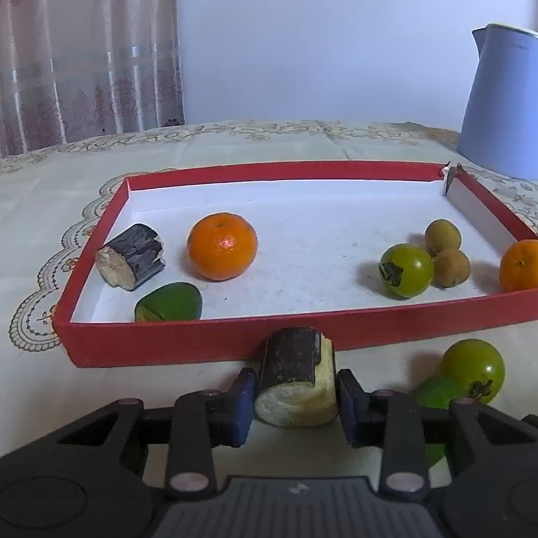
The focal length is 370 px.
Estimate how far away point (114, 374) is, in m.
0.168
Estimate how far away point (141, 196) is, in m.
0.294
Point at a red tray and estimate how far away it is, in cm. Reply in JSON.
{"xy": [230, 339], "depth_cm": 16.6}
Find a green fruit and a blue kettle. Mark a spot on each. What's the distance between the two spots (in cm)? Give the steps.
Green fruit: at (405, 265), depth ≈ 20.9 cm
Blue kettle: at (509, 133), depth ≈ 43.0 cm
Gap across the image ≈ 31.6 cm
Depth gap = 43.0 − 20.9 = 22.1 cm
Straight-line distance = √(gap across the image² + depth gap²) = √(31.6² + 22.1²) = 38.6 cm
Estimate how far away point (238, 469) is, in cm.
13.5
